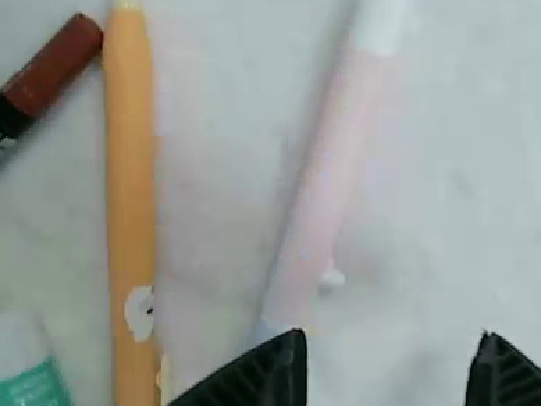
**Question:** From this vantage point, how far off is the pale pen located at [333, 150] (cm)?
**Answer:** Its depth is about 17.1 cm.

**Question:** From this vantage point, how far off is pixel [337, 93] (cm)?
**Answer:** Its depth is about 16.9 cm.

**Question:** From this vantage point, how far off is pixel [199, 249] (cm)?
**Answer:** Its depth is about 18.3 cm.

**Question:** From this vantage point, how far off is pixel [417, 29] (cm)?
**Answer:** Its depth is about 16.3 cm.

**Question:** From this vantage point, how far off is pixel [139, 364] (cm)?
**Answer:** Its depth is about 18.7 cm.

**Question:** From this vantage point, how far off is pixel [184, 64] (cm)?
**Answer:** Its depth is about 17.6 cm.

